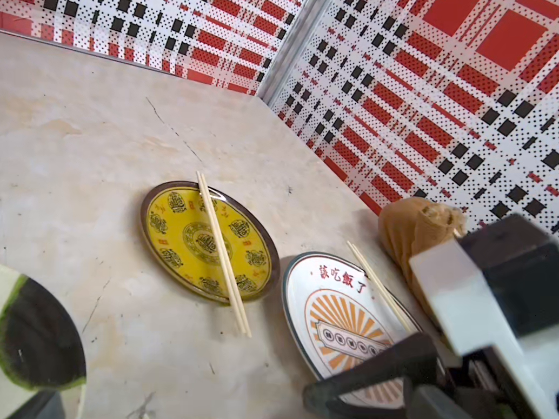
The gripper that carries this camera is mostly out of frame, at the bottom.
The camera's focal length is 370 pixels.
In 3D, how far are the fingertips from the round yellow plate at [176, 228]? Estimated at 0.272 m.
